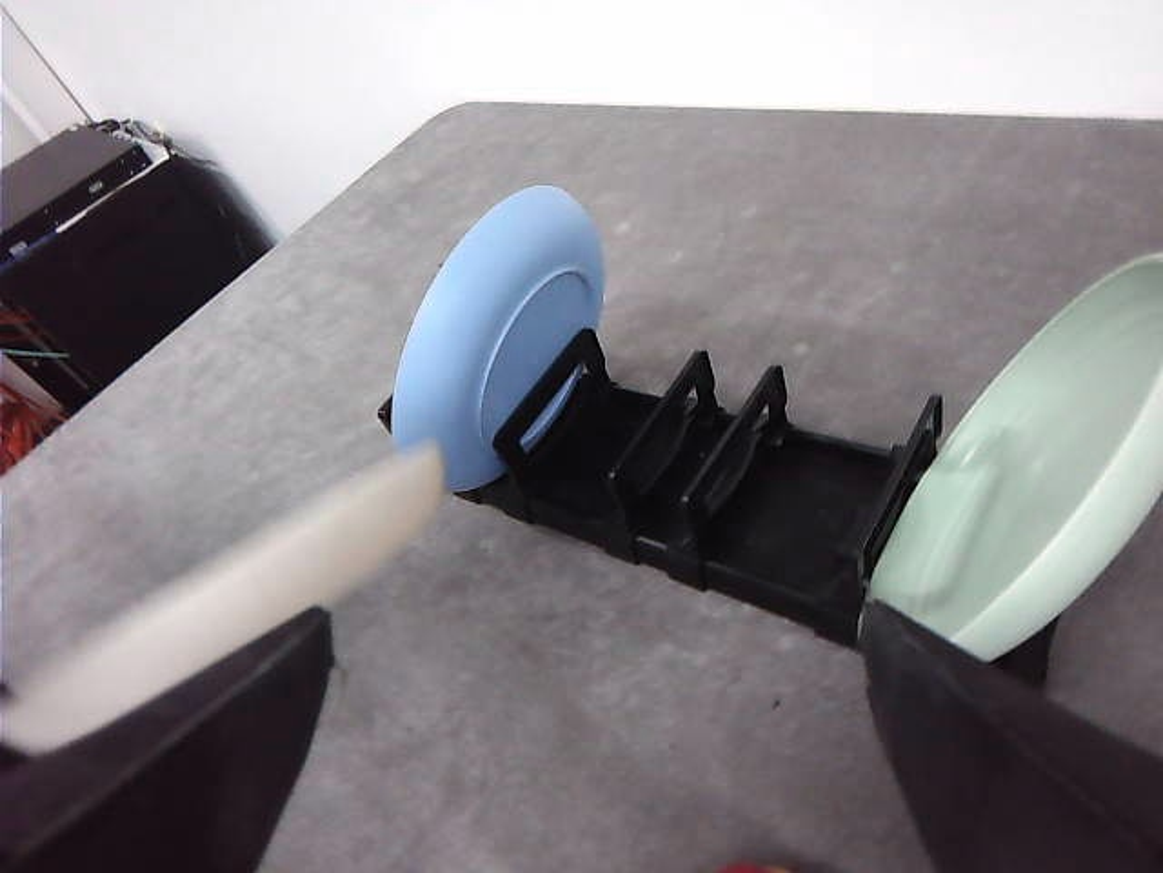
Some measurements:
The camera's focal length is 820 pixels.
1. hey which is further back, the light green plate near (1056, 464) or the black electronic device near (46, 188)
The black electronic device.
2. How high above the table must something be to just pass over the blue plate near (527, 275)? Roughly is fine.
19 centimetres.
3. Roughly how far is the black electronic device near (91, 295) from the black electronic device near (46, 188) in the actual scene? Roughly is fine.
23 centimetres.
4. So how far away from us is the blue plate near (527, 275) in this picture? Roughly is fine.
44 centimetres.
